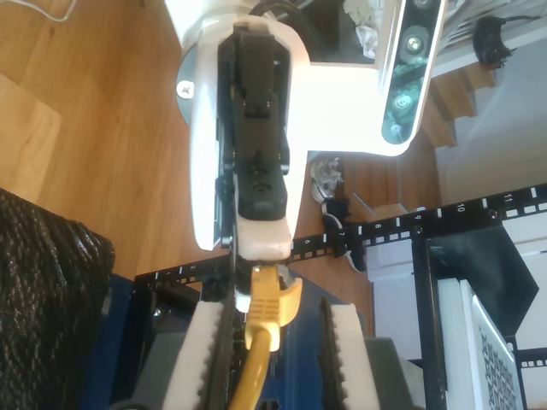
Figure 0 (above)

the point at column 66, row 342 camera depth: 0.6 m.
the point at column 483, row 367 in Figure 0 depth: 0.5 m.
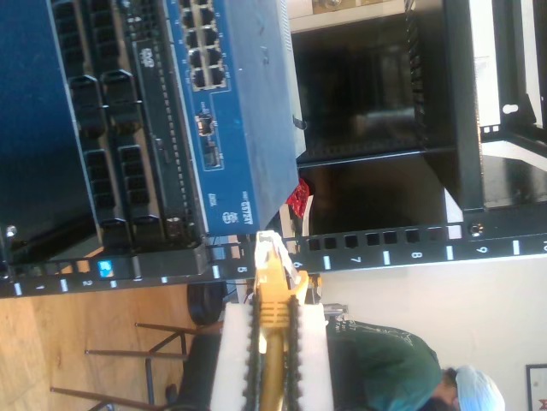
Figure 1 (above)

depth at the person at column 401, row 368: 1.8 m.
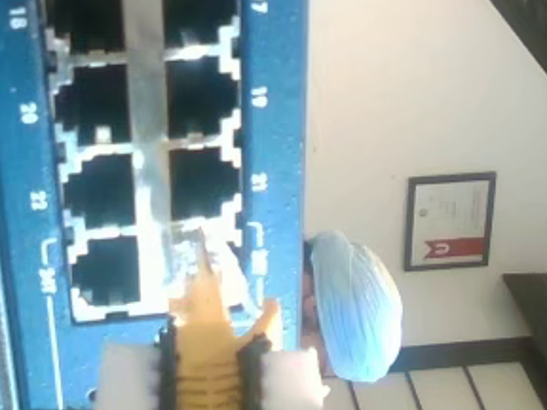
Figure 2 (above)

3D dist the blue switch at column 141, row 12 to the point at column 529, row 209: 4.3 m.
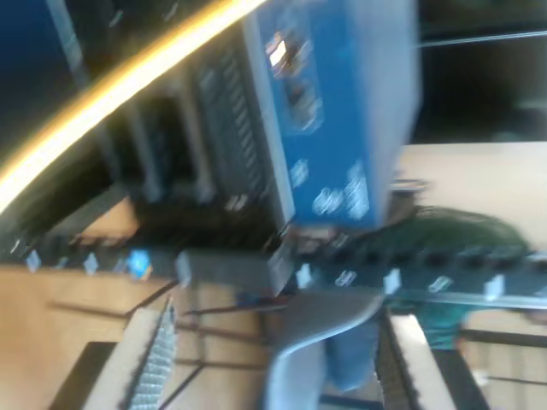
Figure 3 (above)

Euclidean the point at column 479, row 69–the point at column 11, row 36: 0.8 m.
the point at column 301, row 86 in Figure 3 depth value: 0.2 m.
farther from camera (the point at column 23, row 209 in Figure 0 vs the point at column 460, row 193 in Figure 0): The point at column 460, row 193 in Figure 0.
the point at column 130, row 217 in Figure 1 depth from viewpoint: 0.4 m.
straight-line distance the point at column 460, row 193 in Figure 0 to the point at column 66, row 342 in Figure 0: 3.2 m.
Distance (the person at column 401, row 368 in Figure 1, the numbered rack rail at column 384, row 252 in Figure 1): 1.5 m.
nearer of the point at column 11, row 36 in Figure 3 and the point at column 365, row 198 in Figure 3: The point at column 365, row 198 in Figure 3.
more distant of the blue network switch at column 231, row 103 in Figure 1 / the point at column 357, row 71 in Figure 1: The point at column 357, row 71 in Figure 1.
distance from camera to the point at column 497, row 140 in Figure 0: 3.5 m.
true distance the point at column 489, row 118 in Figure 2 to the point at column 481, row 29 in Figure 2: 0.4 m.
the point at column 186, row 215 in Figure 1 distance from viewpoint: 0.4 m.
